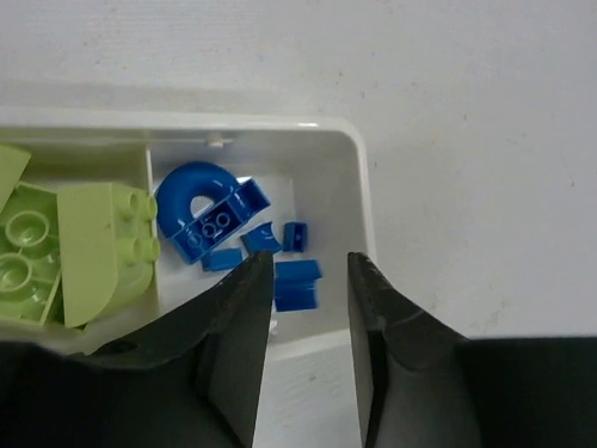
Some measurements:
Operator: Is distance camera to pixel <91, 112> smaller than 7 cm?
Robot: no
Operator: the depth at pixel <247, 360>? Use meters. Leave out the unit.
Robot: 0.121
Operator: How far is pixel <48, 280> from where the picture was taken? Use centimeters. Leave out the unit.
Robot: 16.6
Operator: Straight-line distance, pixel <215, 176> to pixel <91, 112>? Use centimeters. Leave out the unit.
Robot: 7.1
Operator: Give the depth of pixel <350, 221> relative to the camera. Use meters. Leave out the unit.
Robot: 0.215
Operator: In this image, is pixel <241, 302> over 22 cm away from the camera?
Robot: no
